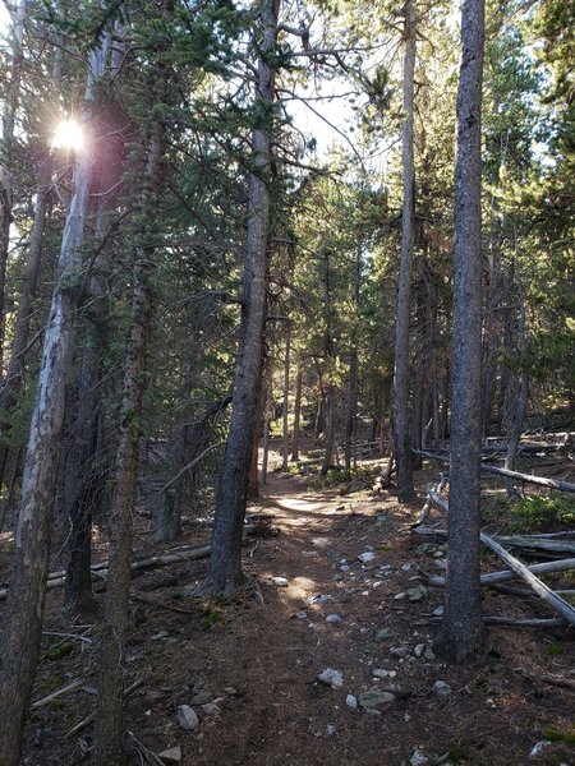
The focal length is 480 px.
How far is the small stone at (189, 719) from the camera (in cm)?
518.4
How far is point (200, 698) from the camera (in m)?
5.555
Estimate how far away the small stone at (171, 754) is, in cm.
467.6
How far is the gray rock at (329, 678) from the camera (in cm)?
576.4
